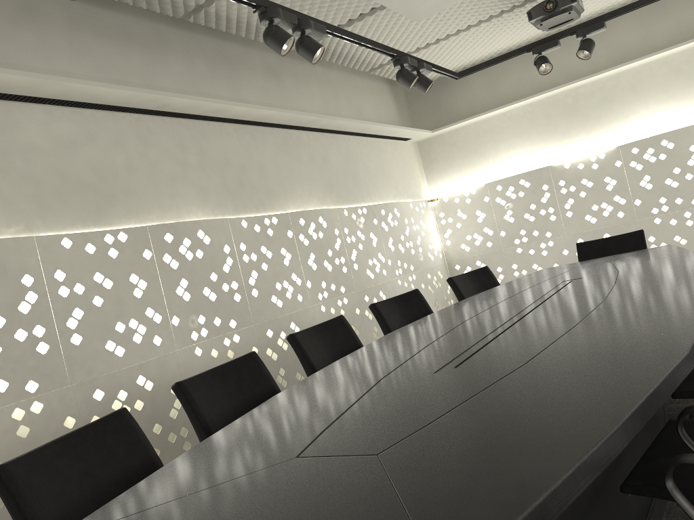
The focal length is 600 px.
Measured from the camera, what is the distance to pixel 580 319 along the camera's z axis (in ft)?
5.95

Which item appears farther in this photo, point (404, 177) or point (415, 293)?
point (404, 177)

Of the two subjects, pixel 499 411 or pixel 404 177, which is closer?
pixel 499 411

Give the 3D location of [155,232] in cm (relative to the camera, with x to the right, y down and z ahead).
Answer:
(-98, -14, 308)

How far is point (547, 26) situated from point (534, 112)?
4.74 ft

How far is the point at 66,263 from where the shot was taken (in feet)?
8.68

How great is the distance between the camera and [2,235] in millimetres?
2493

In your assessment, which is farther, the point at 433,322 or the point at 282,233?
the point at 282,233

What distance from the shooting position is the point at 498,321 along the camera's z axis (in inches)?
84.4

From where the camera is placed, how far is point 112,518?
1033 mm

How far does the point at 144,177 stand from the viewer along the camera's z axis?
3.17 metres

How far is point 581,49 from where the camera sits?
3740 millimetres

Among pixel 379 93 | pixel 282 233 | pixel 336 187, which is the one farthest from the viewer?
pixel 379 93

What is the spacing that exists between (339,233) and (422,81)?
135 centimetres

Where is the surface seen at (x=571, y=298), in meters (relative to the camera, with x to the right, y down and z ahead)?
(0.86, 0.15, 2.29)

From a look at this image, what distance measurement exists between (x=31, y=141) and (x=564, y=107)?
4435mm

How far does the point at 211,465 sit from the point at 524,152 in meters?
5.06

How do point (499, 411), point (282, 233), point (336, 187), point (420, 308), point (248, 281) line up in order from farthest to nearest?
point (336, 187) → point (282, 233) → point (248, 281) → point (420, 308) → point (499, 411)

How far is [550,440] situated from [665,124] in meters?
4.96

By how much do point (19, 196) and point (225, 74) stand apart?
171cm

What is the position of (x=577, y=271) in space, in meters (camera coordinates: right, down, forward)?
(1.22, 0.06, 3.20)

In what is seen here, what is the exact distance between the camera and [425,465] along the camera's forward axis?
0.93m

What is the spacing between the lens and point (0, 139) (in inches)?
101
